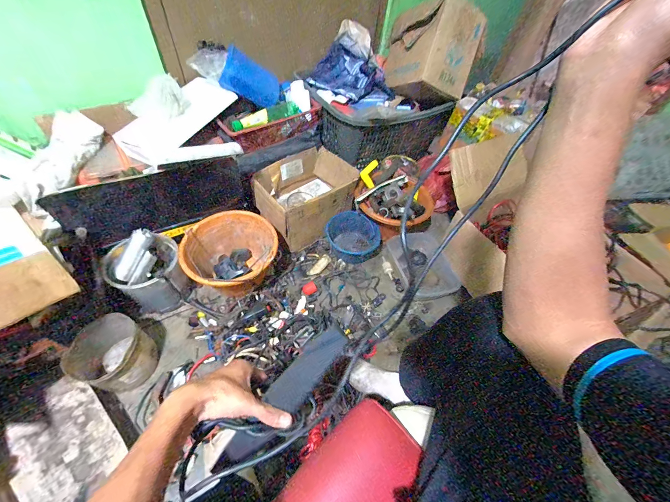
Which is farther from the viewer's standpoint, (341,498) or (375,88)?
(375,88)

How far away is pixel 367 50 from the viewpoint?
1.124m

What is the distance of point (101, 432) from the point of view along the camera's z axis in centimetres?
64.7

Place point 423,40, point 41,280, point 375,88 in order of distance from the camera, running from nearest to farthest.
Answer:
point 41,280 → point 423,40 → point 375,88

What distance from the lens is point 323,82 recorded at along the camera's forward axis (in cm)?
111.2

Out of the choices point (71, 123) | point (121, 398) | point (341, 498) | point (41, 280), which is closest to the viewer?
point (341, 498)

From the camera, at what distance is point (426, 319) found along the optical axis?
0.868 metres

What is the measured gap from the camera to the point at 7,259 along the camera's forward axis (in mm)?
508

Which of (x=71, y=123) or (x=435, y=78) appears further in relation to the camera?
(x=435, y=78)

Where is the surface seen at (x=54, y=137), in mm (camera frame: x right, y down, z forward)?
(-756, -307, 783)

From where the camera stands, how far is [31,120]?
0.788 m

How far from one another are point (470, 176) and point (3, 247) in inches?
42.81

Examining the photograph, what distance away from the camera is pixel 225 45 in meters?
0.929

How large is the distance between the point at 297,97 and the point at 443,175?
1.979 ft

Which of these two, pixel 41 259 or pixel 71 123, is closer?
pixel 41 259

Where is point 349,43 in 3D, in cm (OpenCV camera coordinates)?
(5.4, -78.5, 110.1)

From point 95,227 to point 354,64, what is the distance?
1.025m

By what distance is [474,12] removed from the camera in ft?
3.067

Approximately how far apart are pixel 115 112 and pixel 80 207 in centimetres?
32.7

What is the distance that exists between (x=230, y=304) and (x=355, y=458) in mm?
538

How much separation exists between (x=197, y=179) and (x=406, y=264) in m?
0.684

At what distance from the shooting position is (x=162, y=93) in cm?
77.4

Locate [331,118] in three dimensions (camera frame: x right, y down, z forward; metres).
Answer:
(-0.014, -0.464, 1.016)
